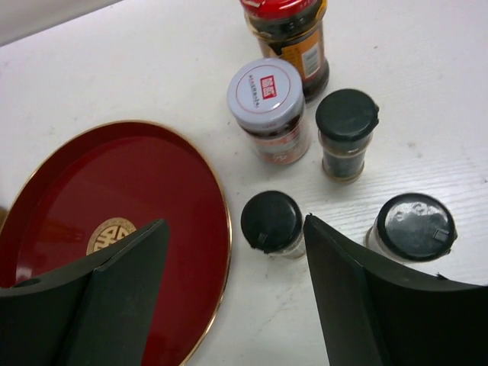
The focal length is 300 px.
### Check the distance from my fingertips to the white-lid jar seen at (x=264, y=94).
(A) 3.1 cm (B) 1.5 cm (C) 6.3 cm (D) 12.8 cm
D

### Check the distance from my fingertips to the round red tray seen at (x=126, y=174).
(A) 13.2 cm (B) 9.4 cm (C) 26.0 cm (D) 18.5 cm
C

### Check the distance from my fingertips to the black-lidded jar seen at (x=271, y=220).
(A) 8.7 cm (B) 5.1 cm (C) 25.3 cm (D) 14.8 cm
B

